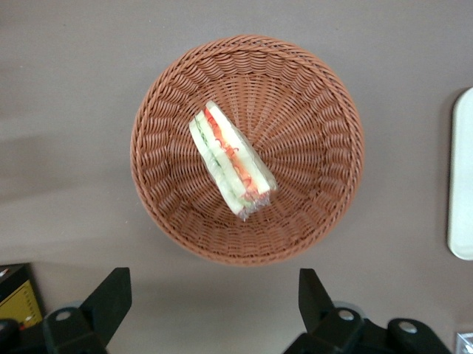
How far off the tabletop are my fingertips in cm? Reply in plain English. To bring its tips level with the tabletop, the hand must descend 26.4 cm.
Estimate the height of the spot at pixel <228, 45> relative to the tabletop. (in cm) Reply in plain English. Measured up from the tabletop, the spot at pixel <228, 45> is at 5.6 cm.
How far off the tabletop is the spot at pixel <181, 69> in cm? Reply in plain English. Relative to the tabletop, the height of the spot at pixel <181, 69> is 5.7 cm.
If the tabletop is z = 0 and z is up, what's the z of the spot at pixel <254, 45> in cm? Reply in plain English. The spot at pixel <254, 45> is 5.7 cm above the tabletop.
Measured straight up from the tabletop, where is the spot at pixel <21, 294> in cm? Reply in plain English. Measured up from the tabletop, the spot at pixel <21, 294> is at 3.6 cm.
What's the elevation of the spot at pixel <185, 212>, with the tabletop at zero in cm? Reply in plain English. The spot at pixel <185, 212> is 2.2 cm above the tabletop.
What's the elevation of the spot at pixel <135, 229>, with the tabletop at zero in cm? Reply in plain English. The spot at pixel <135, 229> is 0.0 cm above the tabletop.
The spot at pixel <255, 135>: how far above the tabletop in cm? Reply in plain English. Measured up from the tabletop, the spot at pixel <255, 135> is at 1.8 cm.
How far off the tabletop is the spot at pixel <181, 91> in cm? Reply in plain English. Relative to the tabletop, the height of the spot at pixel <181, 91> is 2.8 cm.
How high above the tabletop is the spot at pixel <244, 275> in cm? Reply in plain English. Measured up from the tabletop, the spot at pixel <244, 275> is at 0.0 cm.
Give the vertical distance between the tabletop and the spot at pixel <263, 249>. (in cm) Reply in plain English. Relative to the tabletop, the height of the spot at pixel <263, 249> is 4.3 cm.
